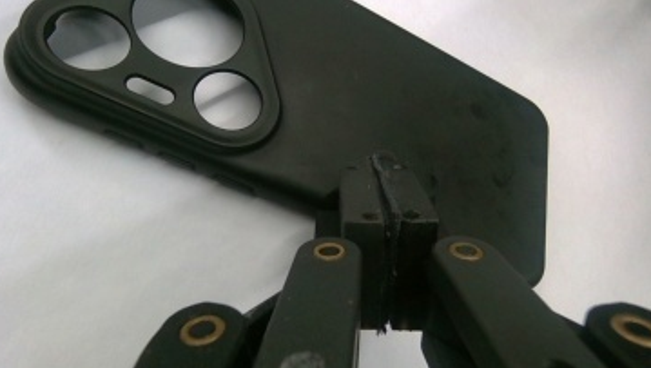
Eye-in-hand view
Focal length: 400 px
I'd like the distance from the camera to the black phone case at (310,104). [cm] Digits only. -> 10.4
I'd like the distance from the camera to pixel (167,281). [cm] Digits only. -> 9.7
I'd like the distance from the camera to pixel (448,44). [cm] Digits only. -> 16.2
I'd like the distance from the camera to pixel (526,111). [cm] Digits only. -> 14.8
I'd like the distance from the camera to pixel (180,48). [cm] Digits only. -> 11.4
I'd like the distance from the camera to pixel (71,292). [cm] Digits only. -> 8.9
